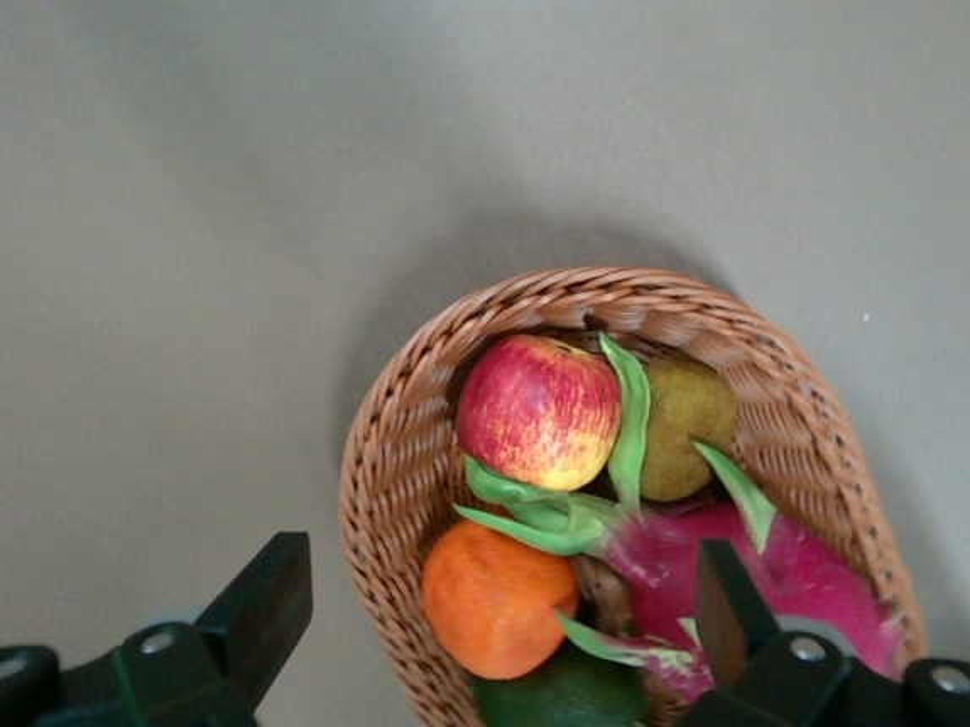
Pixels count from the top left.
Is the orange positioned to the left or right of the gripper in this frame? Answer in a sentence.
The answer is left.
Follow the gripper's pointing line: does it get within 1 centimeter of the apple?
no
How far should I advance the hand so its fingertips are level with the orange? Tell me briefly.
12.7 centimeters.
Along the gripper's forward direction, how far do the fingertips have left to the apple? Answer in a sentence.
The apple is 11.0 centimeters ahead.
